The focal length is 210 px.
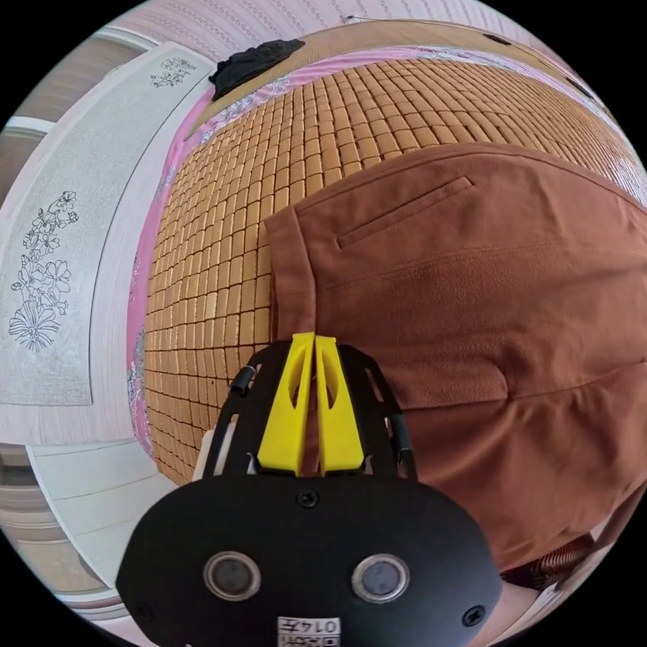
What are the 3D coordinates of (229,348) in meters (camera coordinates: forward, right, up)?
(0.232, -0.113, -0.029)

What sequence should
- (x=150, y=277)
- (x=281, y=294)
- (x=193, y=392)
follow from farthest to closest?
(x=150, y=277), (x=193, y=392), (x=281, y=294)

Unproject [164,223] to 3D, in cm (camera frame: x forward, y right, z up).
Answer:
(36.8, -36.7, 23.8)

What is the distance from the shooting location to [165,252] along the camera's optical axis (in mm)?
339

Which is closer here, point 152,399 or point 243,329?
point 243,329

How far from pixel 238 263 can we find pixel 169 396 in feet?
0.850

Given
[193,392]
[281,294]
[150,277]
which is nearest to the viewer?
[281,294]

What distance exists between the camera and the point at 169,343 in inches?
11.37

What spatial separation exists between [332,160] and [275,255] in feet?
0.470

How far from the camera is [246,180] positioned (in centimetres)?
26.6

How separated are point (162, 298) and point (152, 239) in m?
0.210

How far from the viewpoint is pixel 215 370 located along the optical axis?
0.786ft

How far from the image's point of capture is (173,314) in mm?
292

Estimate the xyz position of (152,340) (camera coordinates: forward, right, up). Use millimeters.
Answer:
(323, -336, -30)

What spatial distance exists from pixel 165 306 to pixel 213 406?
0.697 feet

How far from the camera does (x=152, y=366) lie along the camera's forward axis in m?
0.313

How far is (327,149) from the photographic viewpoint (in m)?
0.216

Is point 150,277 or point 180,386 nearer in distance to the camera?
point 180,386

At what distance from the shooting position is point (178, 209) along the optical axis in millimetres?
347

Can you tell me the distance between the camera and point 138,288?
386 millimetres

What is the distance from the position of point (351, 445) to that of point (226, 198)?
365 mm

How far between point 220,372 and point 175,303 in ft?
0.527

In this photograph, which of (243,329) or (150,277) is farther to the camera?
(150,277)
